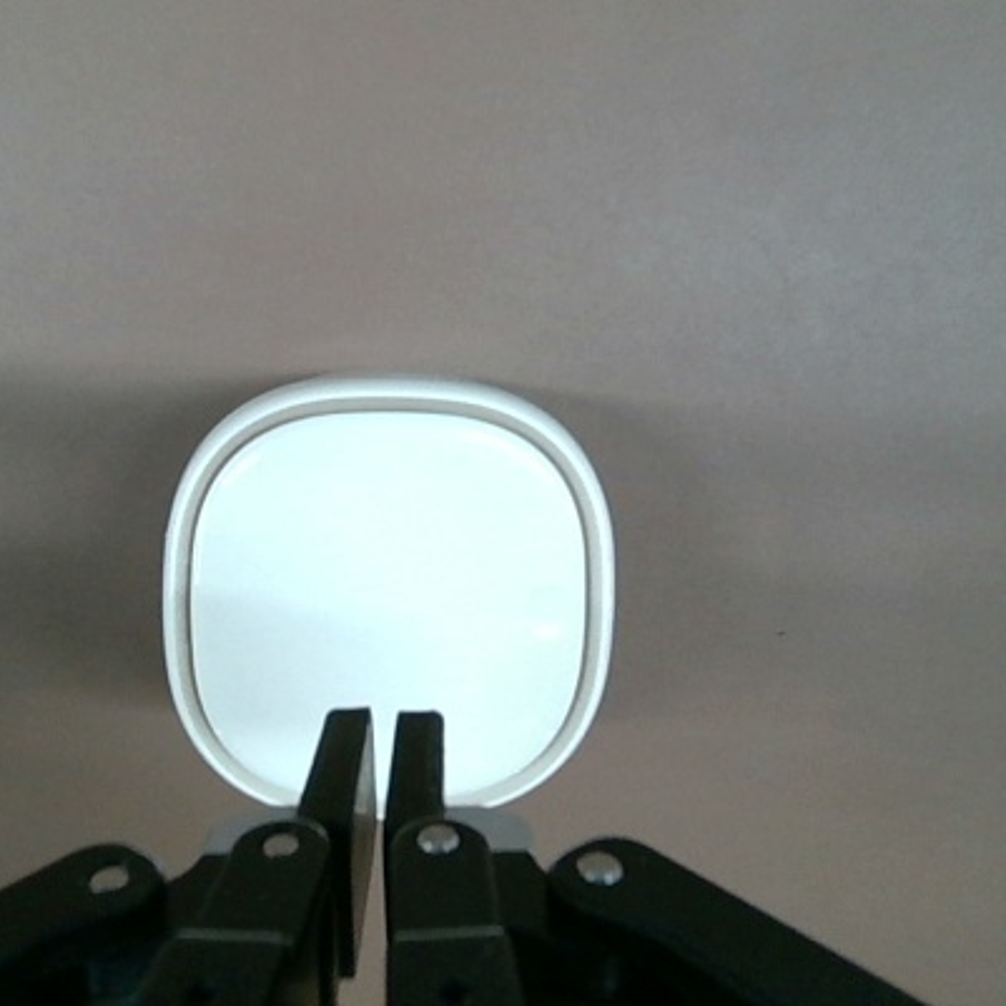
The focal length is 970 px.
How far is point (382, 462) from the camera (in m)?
0.276
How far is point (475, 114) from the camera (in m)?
0.398
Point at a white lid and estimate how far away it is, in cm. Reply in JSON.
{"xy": [390, 543], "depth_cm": 27.8}
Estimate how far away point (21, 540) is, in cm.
40.6
